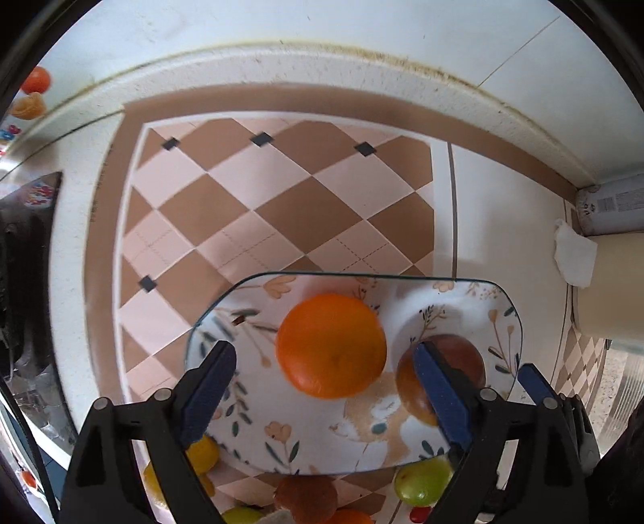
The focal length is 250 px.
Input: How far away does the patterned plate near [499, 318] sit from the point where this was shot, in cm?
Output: Depth: 17.3 cm.
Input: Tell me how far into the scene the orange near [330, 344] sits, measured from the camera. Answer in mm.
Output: 120 mm.
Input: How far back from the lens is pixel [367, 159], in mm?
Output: I'd say 180 mm.
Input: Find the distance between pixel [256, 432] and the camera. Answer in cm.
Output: Depth: 15.8 cm.
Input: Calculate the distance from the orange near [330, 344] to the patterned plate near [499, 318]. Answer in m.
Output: approx 0.160 m
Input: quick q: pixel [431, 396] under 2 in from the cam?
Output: Nope
